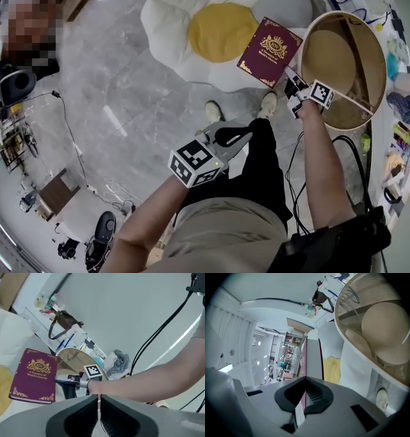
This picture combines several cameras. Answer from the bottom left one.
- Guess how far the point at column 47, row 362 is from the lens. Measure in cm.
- Approximately 34cm.
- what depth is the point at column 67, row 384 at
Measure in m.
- Maybe 0.32m.
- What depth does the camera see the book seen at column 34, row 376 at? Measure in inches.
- Estimated at 11in.
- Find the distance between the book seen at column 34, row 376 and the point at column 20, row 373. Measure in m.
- Estimated: 0.05m.
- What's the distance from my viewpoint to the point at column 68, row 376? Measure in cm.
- About 32cm.
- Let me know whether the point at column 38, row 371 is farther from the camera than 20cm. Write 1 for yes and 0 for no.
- 1
